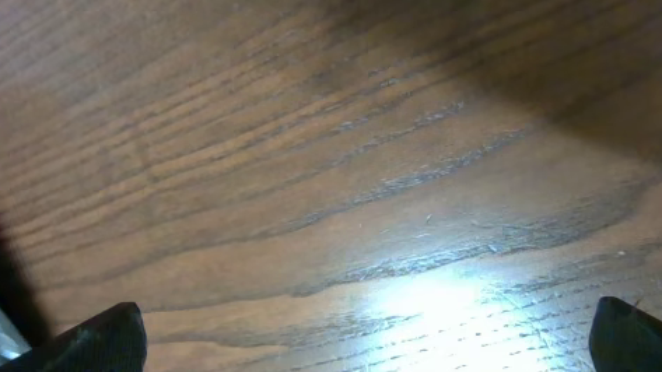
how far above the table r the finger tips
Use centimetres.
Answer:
7.3
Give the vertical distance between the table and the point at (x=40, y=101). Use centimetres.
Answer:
0.0
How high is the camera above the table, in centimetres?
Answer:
15.7
